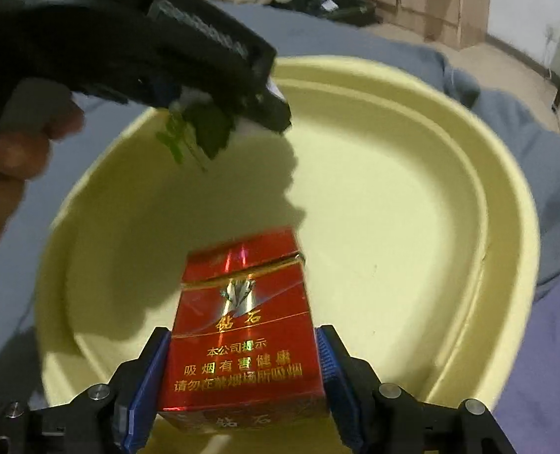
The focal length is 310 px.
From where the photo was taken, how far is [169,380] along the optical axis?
0.276ft

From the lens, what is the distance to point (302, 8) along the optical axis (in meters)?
1.34

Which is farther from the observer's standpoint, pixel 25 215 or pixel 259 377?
pixel 25 215

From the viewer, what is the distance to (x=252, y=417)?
81 mm

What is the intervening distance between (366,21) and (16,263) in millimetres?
1894

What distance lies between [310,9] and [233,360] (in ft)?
5.71

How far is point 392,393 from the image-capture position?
67mm

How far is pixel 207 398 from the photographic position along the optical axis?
78mm

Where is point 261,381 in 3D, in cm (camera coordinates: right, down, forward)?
(-0.4, 4.4, 8.1)

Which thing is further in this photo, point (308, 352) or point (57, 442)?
point (308, 352)

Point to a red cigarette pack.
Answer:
(248,326)

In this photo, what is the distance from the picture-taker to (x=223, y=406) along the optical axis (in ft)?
0.25

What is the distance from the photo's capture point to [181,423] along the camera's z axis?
0.08 meters

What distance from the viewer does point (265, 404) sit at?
0.08 metres

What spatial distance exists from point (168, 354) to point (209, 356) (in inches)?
0.61

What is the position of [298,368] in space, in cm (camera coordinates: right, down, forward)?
(0.6, 4.1, 8.3)

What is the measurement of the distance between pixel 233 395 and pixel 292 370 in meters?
0.02
